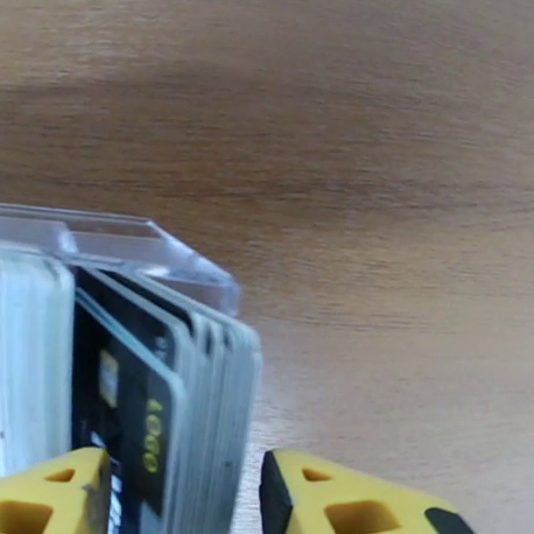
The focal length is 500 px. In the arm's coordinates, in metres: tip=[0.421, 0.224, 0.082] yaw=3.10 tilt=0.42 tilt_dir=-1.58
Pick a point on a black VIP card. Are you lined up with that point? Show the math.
Black VIP card: pixel (126, 394)
Spot straight below the gripper: (217, 453)
Offset right in the picture ≈ -0.018 m
Offset up in the picture ≈ 0.013 m
Picture right, in the arm's axes = (cos(yaw), sin(yaw)) = (cos(3.10), sin(3.10)) = (-0.999, 0.042)
Picture up, in the arm's axes = (-sin(yaw), cos(yaw)) = (-0.042, -0.999)
Move = offset right * picture right + offset up * picture up = -0.018 * (-0.999, 0.042) + 0.013 * (-0.042, -0.999) = (0.017, -0.014) m
Target = tip + move = (0.421, 0.224) + (0.017, -0.014) = (0.438, 0.210) m
Length of the move = sqrt(0.017^2 + (-0.014)^2) = 0.022 m
Lined up (within 0.02 m)? 0.022 >= 0.02, so no
